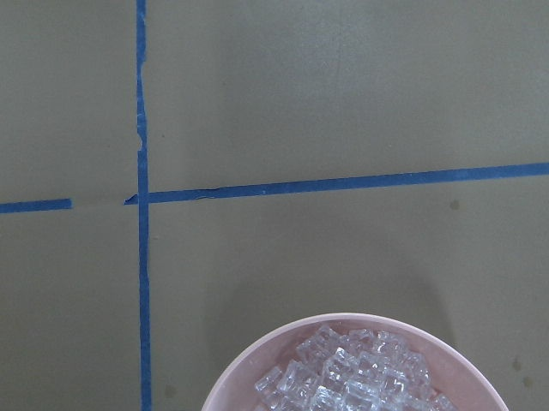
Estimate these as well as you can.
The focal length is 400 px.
Operator: Is the distance from the camera to the spot at pixel (249, 250) smaller than the distance from the camera to the ice at (361, 377)?
Robot: no
Operator: How far does the camera sit from the spot at pixel (478, 259)? Report lengths in metres. A rough figure will do.
Robot: 0.33 m
Operator: Find the depth of the spot at pixel (294, 116). Report lengths in metres. A rough figure will do.
Robot: 0.36 m
Operator: Find the real distance, not the image one, between the spot at pixel (307, 201) and the ice at (361, 377). Report lengths in metres. A rough figure will do.
Robot: 0.15 m
Operator: Guess how far the spot at pixel (307, 201) is from the lens. Report lengths in metres. A rough figure will do.
Robot: 0.35 m
Operator: From the viewpoint of this shot, is the spot at pixel (536, 318) under 0.15 m away?
Robot: no
